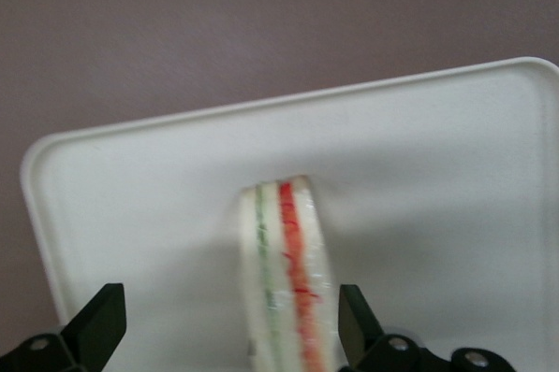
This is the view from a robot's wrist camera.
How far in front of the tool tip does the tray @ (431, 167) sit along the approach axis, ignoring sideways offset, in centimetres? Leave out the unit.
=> 10.0
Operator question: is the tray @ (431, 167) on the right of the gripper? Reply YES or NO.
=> YES.
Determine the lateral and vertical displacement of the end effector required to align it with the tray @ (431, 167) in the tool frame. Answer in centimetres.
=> right 13.2, up 4.0
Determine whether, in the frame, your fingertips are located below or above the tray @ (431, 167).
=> Below.
